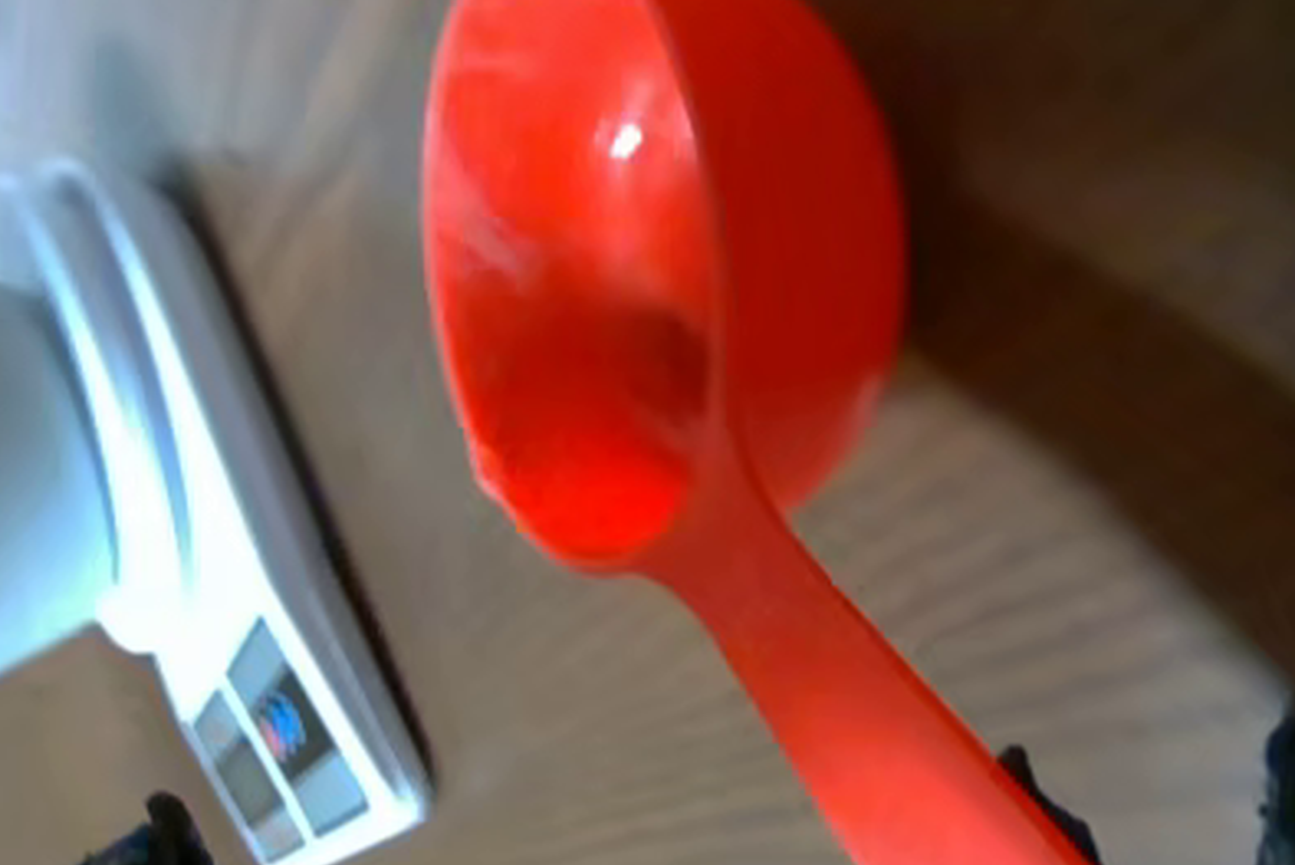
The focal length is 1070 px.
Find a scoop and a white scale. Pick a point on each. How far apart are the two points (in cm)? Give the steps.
Scoop: at (655, 182), depth ≈ 11.7 cm
White scale: at (225, 603), depth ≈ 28.2 cm
Difference in the image plane ≈ 13.9 cm
Depth difference = 28.2 - 11.7 = 16.5 cm
Distance = sqrt(difference in the image plane^2 + depth difference^2) = sqrt(13.9^2 + 16.5^2) = 21.6 cm
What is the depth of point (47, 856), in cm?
93.3
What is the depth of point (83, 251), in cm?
26.8
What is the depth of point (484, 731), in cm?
23.0
